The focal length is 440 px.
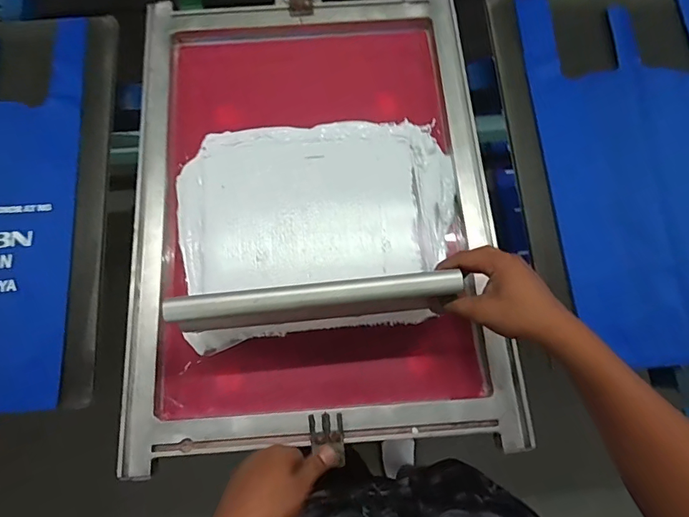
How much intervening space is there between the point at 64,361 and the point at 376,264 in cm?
43.2

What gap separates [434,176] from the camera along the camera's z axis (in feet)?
2.052

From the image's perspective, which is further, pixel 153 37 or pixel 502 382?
pixel 153 37

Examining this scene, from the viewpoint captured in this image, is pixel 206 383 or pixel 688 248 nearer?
pixel 206 383

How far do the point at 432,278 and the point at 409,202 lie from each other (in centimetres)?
19.4

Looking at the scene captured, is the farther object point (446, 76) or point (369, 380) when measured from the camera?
point (446, 76)

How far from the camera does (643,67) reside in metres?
0.689

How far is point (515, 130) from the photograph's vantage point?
0.665 meters

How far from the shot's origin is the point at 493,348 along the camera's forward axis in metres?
0.552

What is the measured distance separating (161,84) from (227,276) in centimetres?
30.9

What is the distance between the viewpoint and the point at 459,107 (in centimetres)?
63.2

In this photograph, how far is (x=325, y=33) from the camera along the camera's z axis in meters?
0.650

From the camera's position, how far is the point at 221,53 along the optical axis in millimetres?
649

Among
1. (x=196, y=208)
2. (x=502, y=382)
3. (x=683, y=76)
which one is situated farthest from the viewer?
(x=683, y=76)

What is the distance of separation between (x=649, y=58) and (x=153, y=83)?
2.507 ft

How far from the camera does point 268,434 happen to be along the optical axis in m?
0.513

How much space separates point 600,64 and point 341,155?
0.434m

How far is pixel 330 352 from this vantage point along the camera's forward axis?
57.6 centimetres

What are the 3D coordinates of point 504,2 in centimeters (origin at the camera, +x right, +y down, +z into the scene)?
(25.7, -41.3, 70.3)

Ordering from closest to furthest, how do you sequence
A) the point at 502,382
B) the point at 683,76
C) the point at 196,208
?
the point at 502,382, the point at 196,208, the point at 683,76

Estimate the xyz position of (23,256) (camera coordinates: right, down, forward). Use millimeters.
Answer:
(-453, -4, 598)

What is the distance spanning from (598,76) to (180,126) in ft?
2.103

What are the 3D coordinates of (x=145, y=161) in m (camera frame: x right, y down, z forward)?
(-0.282, -0.137, 0.601)
